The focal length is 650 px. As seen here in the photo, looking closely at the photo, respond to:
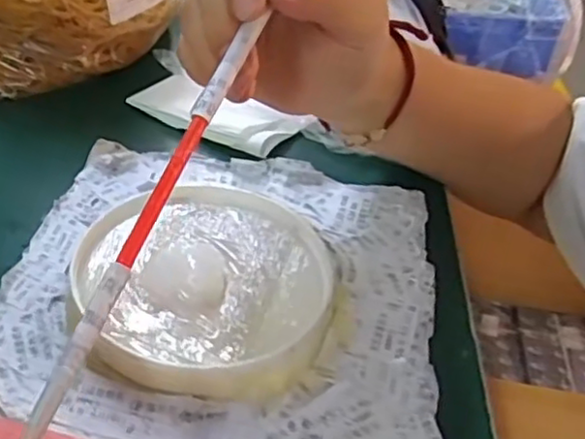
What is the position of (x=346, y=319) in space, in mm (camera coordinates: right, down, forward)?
(22, 45, 308)

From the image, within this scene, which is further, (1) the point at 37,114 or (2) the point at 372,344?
(1) the point at 37,114

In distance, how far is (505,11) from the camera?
152.7cm

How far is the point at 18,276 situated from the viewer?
30.4 centimetres

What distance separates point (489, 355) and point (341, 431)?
717mm

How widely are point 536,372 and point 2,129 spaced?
75.8cm

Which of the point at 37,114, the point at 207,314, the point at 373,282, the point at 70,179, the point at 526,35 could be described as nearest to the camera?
the point at 207,314

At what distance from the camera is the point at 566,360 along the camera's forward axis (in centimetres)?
94.6

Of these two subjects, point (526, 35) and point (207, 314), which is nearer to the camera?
point (207, 314)

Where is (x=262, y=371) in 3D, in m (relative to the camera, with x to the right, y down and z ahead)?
(-0.013, 0.060, 0.263)

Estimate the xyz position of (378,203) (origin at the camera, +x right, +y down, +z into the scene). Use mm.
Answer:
(45, -9, 375)

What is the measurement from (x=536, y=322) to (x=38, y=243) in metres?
0.818

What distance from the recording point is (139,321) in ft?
0.906

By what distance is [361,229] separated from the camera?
357 mm

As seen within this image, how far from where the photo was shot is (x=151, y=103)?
43.2cm

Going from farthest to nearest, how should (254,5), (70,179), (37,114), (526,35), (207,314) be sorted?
1. (526,35)
2. (37,114)
3. (70,179)
4. (207,314)
5. (254,5)

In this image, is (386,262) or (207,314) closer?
(207,314)

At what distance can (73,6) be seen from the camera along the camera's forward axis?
407mm

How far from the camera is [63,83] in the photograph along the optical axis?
44.2 cm

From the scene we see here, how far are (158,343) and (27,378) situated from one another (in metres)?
0.057

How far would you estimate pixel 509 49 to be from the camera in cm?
136.0

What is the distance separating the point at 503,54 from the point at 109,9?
108.9 centimetres

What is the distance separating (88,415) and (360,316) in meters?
0.130
